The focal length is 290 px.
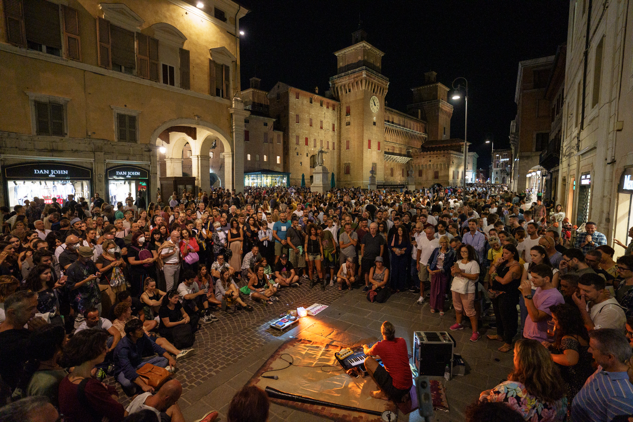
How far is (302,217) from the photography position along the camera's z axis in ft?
34.5

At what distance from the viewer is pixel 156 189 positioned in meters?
17.0

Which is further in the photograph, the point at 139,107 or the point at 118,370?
the point at 139,107

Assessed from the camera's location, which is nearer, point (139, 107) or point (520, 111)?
point (139, 107)

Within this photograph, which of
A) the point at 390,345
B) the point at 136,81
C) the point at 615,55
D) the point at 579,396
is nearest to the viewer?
the point at 579,396

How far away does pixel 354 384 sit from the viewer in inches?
163

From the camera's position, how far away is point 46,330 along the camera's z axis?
3.15 m

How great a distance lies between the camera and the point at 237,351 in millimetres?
5016

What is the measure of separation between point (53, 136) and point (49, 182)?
2118 mm

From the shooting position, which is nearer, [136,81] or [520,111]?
[136,81]

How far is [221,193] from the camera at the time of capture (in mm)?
19500

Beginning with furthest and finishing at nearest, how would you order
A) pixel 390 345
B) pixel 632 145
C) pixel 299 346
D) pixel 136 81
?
pixel 136 81 > pixel 632 145 > pixel 299 346 > pixel 390 345

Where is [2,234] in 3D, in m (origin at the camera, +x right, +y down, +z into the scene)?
(-7.81, 0.58, 7.15)

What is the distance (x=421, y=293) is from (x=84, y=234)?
8.30m

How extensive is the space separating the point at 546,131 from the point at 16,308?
36014 mm

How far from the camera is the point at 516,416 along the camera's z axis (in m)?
1.68

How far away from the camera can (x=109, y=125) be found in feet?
48.9

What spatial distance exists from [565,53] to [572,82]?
5.46 metres

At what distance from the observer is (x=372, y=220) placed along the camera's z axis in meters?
11.3

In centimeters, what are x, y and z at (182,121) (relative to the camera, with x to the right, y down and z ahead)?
(-834, -558, 1795)

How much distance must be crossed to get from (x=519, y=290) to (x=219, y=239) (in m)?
7.08

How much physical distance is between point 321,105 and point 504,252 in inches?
1779

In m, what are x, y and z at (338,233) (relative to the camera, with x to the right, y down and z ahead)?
(0.68, 0.68, 8.87)
